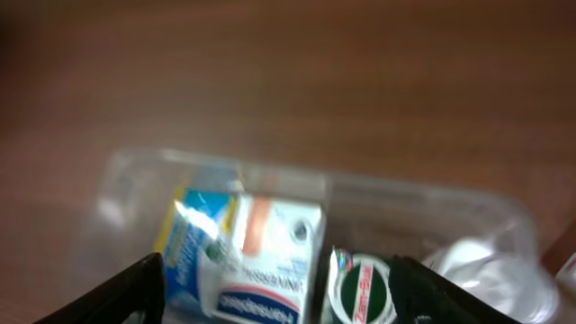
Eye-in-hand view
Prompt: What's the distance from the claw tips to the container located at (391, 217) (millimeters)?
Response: 220mm

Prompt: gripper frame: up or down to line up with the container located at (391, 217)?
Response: down

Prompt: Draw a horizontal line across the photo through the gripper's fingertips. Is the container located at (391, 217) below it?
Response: no

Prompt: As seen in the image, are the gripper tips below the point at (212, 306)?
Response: no

